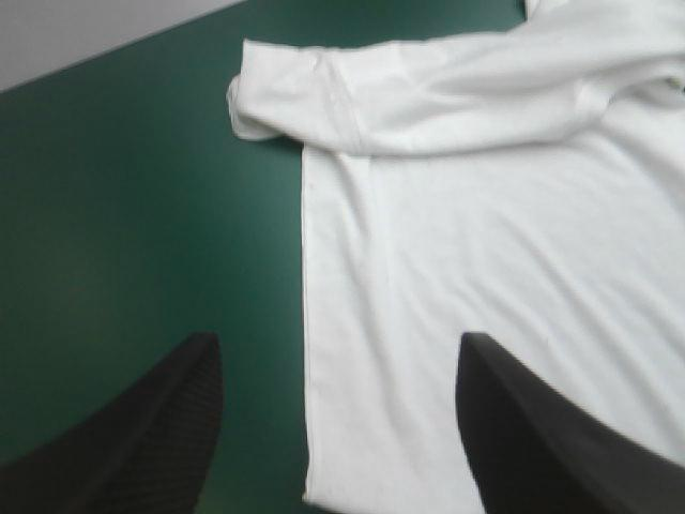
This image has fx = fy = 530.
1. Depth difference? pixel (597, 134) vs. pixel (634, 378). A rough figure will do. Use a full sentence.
The difference in camera distance, pixel (597, 134) minus pixel (634, 378), is 8 centimetres.
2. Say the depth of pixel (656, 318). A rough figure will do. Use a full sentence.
The depth of pixel (656, 318) is 41 centimetres.
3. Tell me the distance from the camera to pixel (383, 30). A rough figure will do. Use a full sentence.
Seen from the camera, pixel (383, 30) lies at a depth of 54 centimetres.
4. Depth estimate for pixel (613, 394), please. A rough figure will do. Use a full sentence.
The distance from the camera to pixel (613, 394) is 39 centimetres.
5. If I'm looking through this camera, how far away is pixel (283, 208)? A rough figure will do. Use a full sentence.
Pixel (283, 208) has a depth from the camera of 47 centimetres.
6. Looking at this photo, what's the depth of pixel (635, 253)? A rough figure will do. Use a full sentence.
The distance from the camera to pixel (635, 253) comes out to 43 centimetres.
